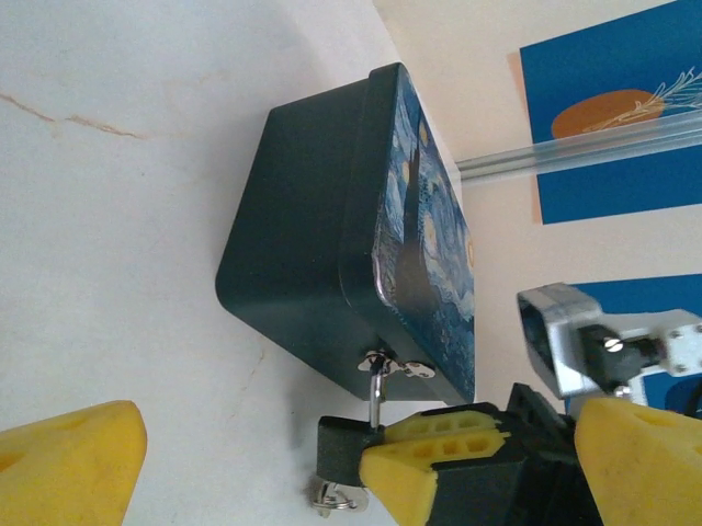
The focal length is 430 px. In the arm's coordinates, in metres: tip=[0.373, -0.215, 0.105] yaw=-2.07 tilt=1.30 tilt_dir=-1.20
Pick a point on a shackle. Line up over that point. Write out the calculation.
Shackle: pixel (376, 402)
Where the gripper would land: (91, 421)
Gap right in the image ≈ 0.106 m
Gap up in the image ≈ 0.009 m
Image right, in the arm's axes = (cos(yaw), sin(yaw)) = (cos(-2.07), sin(-2.07)) = (-0.479, -0.878)
Image up, in the arm's axes = (-sin(yaw), cos(yaw)) = (0.878, -0.479)
Move = gap right × image right + gap up × image up = 0.106 × (-0.479, -0.878) + 0.009 × (0.878, -0.479) = (-0.043, -0.097) m
New position = tip + move = (0.373, -0.215) + (-0.043, -0.097) = (0.330, -0.312) m
Distance to move = √((-0.043)² + (-0.097)²) = 0.106 m
Lined up before the move (within 0.02 m)? 0.106 ≥ 0.02, so no
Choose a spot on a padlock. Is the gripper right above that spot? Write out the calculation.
Padlock: pixel (346, 449)
Where the gripper would land: (91, 421)
Gap right in the image ≈ 0.103 m
Gap up in the image ≈ -0.012 m
Image right, in the arm's axes = (cos(yaw), sin(yaw)) = (cos(-2.07), sin(-2.07)) = (-0.479, -0.878)
Image up, in the arm's axes = (-sin(yaw), cos(yaw)) = (0.878, -0.479)
Move = gap right × image right + gap up × image up = 0.103 × (-0.479, -0.878) + (-0.012) × (0.878, -0.479) = (-0.060, -0.085) m
New position = tip + move = (0.373, -0.215) + (-0.060, -0.085) = (0.313, -0.300) m
Distance to move = √((-0.060)² + (-0.085)²) = 0.104 m
Lined up (within 0.02 m)? 0.104 ≥ 0.02, so no
